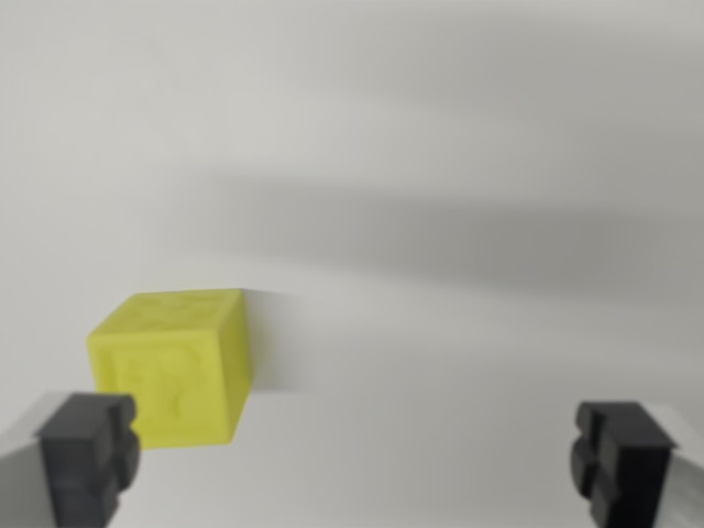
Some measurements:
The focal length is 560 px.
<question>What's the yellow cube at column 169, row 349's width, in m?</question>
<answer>Roughly 0.07 m</answer>
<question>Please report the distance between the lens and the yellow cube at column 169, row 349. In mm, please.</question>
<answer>Roughly 221 mm</answer>
